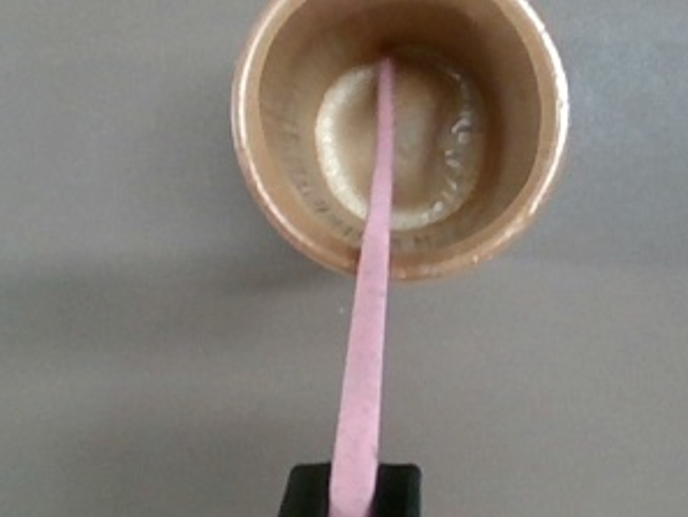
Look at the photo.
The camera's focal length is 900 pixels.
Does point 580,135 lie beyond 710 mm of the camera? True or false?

false

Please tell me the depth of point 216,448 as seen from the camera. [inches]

~13.8 in

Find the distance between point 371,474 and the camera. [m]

~0.153 m

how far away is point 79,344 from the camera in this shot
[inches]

~13.8 in

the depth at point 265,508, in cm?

~35.0 cm

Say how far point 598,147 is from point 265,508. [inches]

~7.3 in

